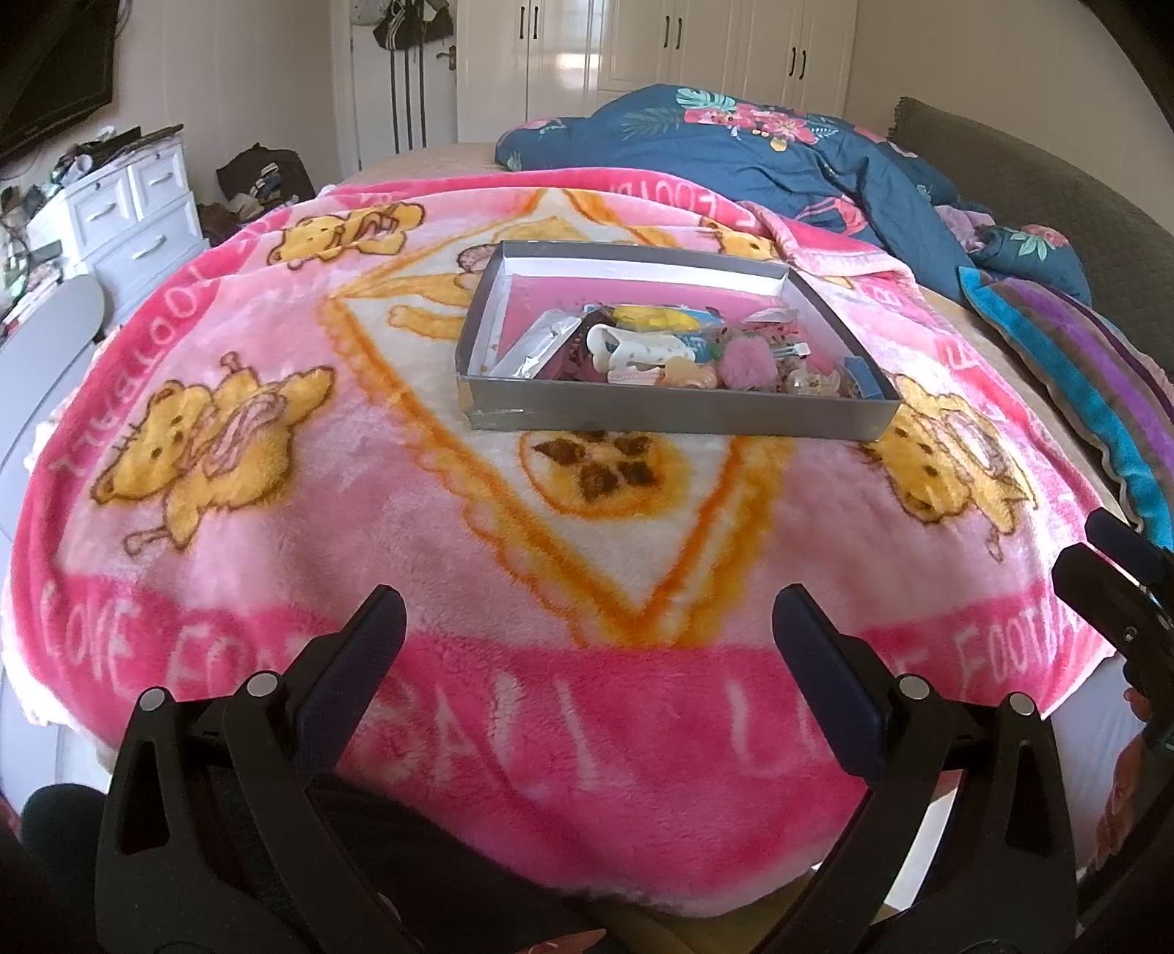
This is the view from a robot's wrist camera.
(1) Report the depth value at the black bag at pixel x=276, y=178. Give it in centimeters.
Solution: 135.2
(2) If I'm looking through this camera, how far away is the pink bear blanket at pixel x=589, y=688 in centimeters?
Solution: 16.5
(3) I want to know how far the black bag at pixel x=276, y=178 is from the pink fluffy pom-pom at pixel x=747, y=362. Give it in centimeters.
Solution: 221.7
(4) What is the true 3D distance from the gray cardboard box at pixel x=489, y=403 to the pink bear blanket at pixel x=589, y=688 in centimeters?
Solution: 16.3
